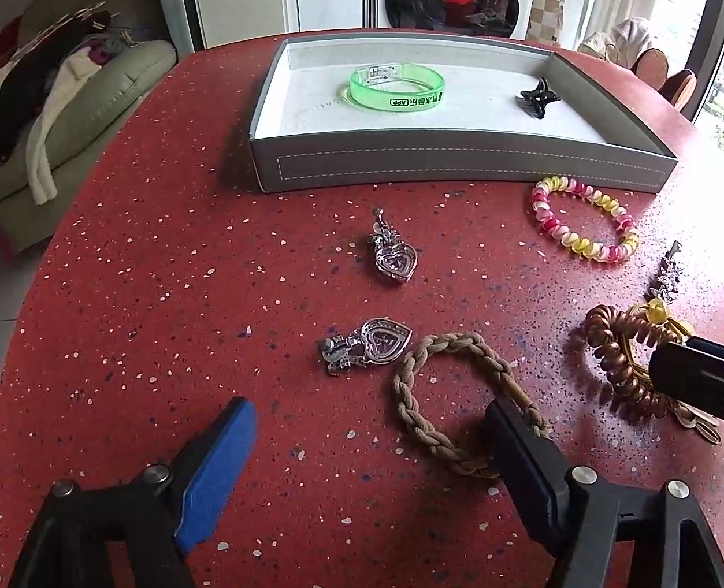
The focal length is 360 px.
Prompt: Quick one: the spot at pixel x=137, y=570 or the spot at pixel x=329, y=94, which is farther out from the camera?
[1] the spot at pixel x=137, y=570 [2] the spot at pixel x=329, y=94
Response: 2

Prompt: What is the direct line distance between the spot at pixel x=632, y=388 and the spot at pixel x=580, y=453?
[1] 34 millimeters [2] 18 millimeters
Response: 1

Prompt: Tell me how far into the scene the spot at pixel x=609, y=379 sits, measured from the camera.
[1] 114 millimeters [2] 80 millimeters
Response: 1

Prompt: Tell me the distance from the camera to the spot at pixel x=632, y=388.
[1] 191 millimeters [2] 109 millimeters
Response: 2

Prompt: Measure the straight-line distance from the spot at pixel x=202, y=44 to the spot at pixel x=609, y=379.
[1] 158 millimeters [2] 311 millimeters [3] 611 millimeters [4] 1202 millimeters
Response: 4

